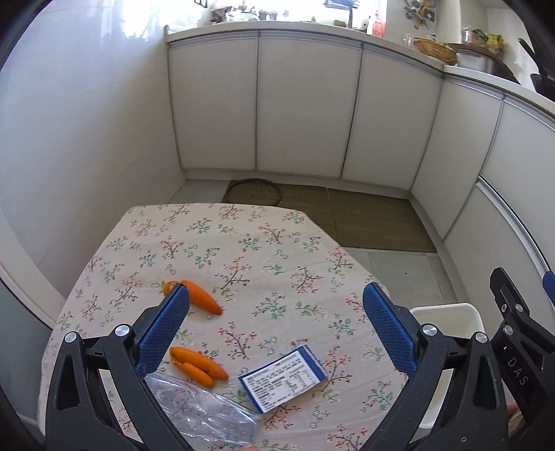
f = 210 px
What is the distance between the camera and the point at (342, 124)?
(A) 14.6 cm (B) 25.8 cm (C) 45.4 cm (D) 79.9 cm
D

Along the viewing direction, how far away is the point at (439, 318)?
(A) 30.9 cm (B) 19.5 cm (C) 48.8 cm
A

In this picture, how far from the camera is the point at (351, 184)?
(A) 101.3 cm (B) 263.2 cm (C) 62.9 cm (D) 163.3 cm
A

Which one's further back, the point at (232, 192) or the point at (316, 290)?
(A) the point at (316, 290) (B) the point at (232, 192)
B

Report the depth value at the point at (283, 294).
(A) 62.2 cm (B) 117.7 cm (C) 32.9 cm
C

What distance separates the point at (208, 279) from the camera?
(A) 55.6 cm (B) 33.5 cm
B

